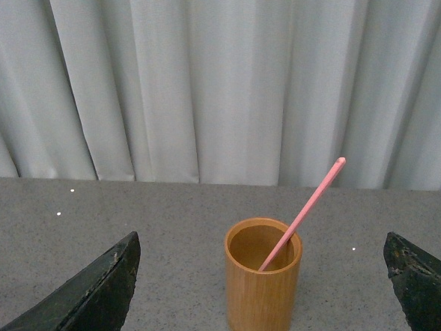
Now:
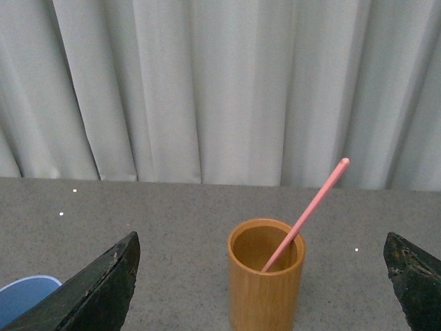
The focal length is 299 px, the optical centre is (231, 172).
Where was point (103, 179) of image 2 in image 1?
[101, 179]
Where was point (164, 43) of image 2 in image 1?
[161, 42]
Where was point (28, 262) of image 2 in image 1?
[26, 262]
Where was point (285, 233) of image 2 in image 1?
[282, 232]
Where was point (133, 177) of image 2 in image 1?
[131, 176]
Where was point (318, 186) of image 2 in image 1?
[315, 186]
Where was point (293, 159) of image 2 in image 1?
[290, 158]
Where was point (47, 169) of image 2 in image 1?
[44, 169]
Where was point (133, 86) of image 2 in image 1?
[131, 86]
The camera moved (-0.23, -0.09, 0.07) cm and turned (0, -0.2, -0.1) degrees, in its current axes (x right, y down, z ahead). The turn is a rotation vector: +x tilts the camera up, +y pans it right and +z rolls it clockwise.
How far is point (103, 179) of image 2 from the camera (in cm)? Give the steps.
Match in image 1: (101, 179)
Lens distortion: small
Without the rotation = (101, 179) rotated by (0, 0.2, 0.1) degrees = (102, 179)
Shift in x = 102 - 103 = -1 px, too small to triangulate
Depth by eye ≈ 64.2 cm
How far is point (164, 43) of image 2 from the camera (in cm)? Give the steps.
Match in image 1: (161, 42)
Lens distortion: small
Without the rotation = (161, 42) rotated by (0, 0.2, 0.1) degrees = (162, 42)
Shift in x = 162 - 164 = -2 px, too small to triangulate
Depth by eye ≈ 48.8 cm
